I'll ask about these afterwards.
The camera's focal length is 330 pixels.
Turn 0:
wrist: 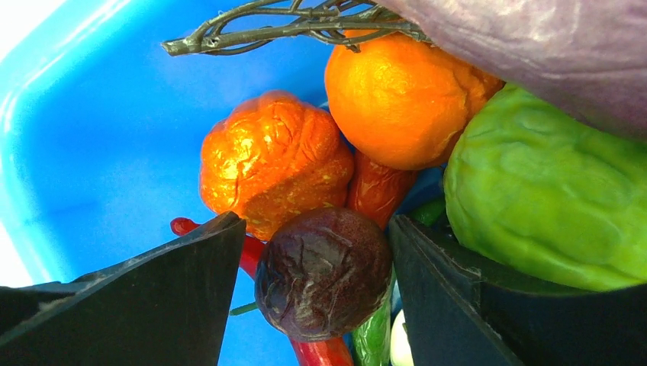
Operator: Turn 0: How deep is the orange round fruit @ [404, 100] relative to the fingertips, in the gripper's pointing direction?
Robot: 1.1cm
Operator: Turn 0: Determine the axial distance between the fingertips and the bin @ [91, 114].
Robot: 1.3cm
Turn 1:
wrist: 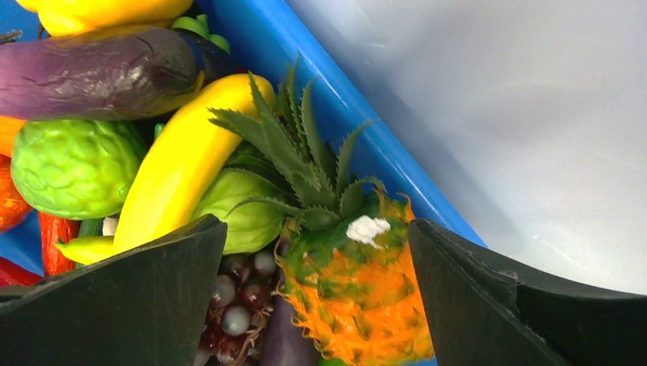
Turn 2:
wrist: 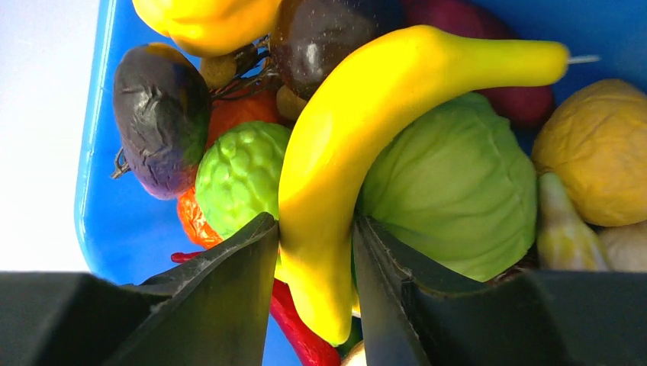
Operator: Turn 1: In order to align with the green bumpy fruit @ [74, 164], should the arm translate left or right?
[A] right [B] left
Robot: [B] left
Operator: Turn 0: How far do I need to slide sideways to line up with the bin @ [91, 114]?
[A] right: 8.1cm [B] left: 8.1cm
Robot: [B] left: 8.1cm
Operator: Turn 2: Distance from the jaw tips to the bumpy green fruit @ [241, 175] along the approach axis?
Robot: 1.9cm
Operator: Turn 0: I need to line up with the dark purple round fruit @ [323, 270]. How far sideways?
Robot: right: 0.4cm
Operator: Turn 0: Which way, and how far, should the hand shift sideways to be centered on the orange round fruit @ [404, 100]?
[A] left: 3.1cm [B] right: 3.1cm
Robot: [B] right: 3.1cm
